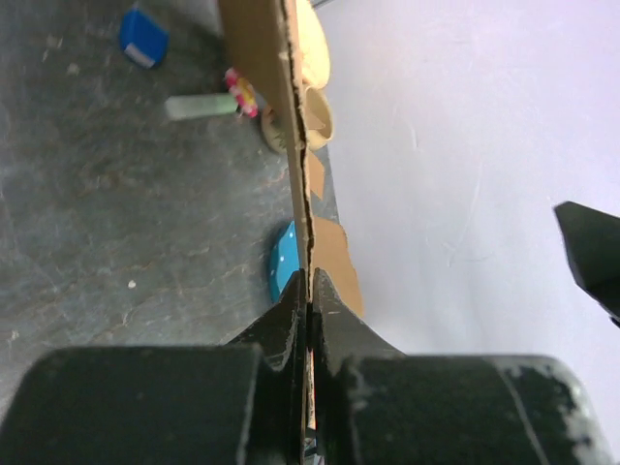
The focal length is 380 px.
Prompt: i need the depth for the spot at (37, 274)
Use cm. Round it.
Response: Its depth is about 29 centimeters.

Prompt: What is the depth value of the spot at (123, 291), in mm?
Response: About 343 millimeters from the camera.

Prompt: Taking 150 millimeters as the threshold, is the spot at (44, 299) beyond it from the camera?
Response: yep

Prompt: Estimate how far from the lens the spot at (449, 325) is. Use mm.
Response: 702 millimeters, roughly.

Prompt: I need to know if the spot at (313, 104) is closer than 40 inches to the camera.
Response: yep

